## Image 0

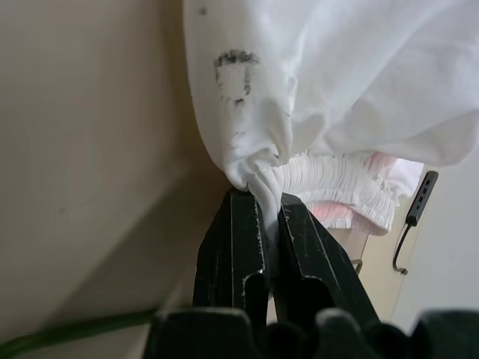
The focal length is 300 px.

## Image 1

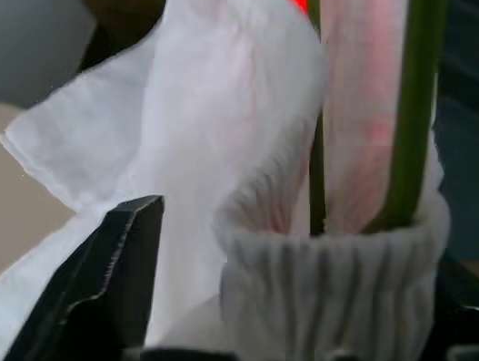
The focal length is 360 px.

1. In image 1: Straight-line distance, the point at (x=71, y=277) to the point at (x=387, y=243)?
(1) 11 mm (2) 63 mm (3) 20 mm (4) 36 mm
2
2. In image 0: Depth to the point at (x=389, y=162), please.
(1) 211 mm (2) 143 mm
2
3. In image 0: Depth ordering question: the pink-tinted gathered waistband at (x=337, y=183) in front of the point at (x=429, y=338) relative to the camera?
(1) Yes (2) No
2
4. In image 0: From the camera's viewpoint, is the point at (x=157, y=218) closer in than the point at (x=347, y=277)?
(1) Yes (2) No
2
